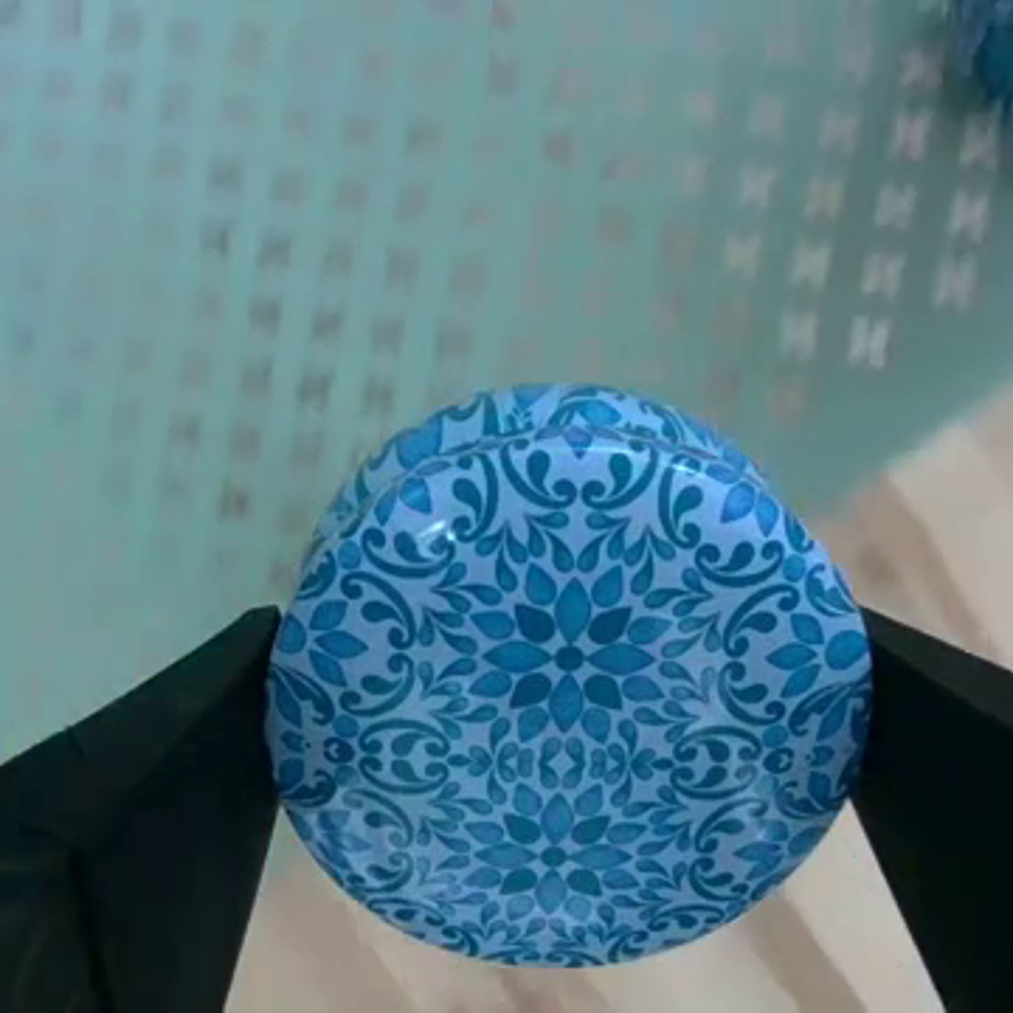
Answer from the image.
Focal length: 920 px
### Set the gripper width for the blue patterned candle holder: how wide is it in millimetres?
Looks like 62 mm.

